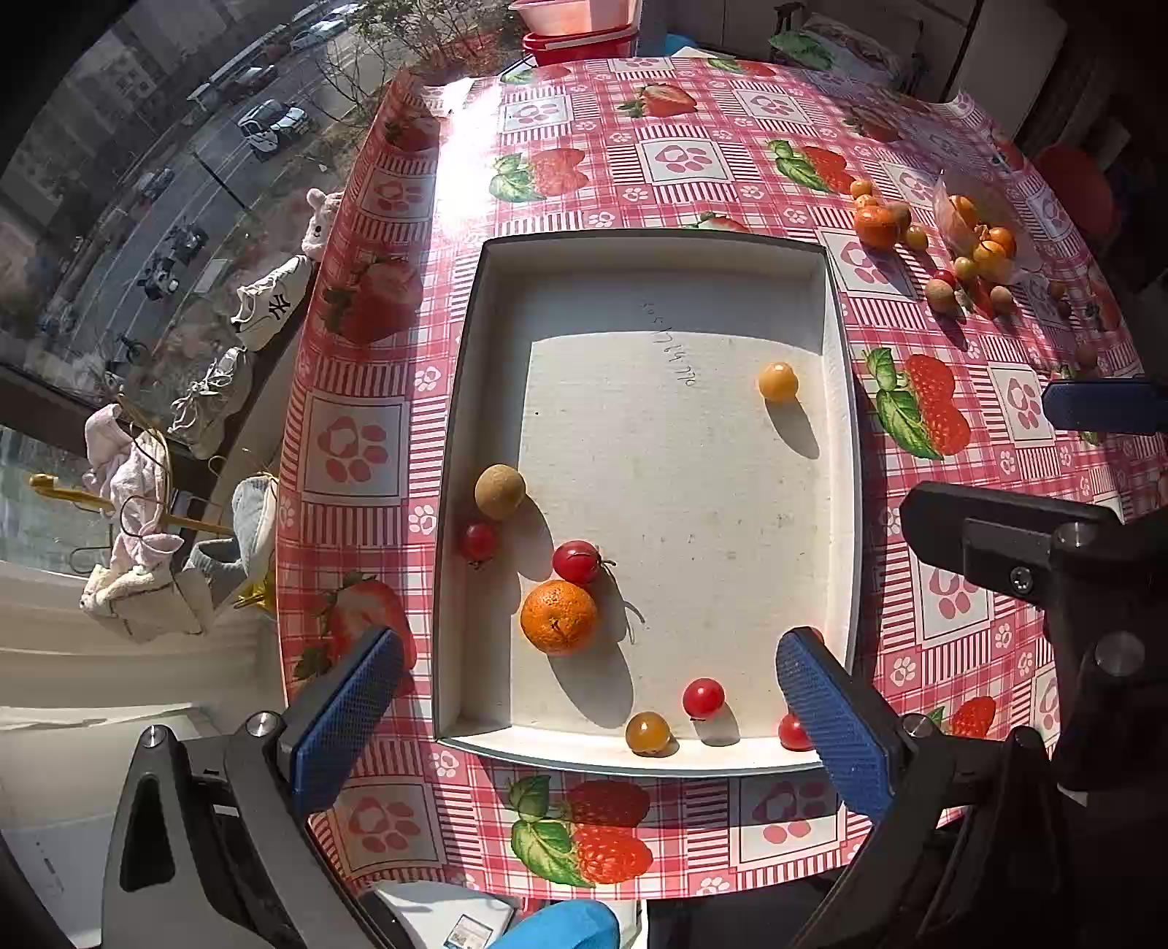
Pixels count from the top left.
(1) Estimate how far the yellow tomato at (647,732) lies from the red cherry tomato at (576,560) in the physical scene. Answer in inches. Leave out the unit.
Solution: 3.8
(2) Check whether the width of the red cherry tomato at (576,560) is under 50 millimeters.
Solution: yes
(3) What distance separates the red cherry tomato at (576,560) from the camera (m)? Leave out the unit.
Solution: 0.221
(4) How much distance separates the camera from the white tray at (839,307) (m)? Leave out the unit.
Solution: 0.207
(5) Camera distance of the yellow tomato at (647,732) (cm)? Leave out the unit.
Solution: 20.6
